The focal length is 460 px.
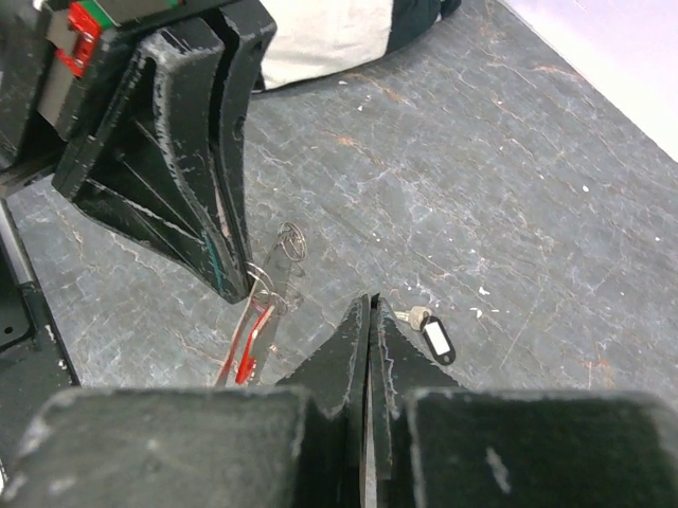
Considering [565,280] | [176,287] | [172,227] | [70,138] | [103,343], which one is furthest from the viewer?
[565,280]

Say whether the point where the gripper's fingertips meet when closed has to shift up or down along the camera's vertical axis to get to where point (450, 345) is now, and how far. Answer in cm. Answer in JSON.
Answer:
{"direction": "down", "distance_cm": 6.8}

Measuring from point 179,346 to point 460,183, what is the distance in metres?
0.337

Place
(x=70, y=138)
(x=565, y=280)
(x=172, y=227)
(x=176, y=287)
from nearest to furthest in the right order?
(x=70, y=138) → (x=172, y=227) → (x=176, y=287) → (x=565, y=280)

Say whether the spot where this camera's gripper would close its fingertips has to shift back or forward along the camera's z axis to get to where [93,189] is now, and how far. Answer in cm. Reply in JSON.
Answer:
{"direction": "forward", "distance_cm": 3.3}

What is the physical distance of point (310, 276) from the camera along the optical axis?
0.446 metres

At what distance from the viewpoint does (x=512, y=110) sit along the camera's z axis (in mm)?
577

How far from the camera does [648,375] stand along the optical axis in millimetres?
420

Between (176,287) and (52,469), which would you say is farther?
(176,287)

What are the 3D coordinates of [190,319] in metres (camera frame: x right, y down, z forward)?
(-0.131, 0.058, 0.418)

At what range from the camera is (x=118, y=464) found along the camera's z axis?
32mm

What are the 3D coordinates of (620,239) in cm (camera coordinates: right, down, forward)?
(31.9, -1.6, 49.3)

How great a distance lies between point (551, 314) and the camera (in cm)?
44.4

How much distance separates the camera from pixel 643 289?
0.465 metres

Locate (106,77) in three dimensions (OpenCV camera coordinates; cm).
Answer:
(-6.2, -4.7, 12.7)

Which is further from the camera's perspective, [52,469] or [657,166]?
[657,166]

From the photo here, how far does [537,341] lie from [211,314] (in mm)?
308

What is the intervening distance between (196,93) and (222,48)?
16mm

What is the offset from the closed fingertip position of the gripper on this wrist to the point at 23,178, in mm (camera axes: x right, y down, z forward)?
(-122, -44, 22)

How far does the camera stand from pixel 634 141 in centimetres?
57.0

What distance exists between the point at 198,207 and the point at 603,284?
0.447 m

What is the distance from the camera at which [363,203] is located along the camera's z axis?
1.609ft

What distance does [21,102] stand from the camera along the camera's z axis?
140mm

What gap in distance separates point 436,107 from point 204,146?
0.465 meters

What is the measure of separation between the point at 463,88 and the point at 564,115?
0.454ft

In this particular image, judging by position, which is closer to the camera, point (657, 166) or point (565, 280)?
point (565, 280)

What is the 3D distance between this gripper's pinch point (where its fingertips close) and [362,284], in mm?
298
